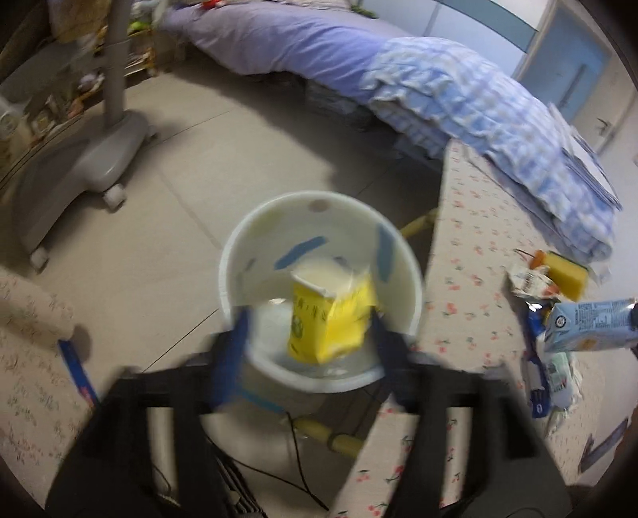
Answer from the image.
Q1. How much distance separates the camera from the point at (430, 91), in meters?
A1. around 0.355 m

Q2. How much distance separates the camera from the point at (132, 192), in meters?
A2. around 0.547 m

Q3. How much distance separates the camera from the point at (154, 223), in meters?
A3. around 0.519 m

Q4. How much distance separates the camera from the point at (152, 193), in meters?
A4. around 0.558 m

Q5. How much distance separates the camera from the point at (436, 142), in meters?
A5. around 0.464 m

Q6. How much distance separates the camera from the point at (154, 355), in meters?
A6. around 0.385 m

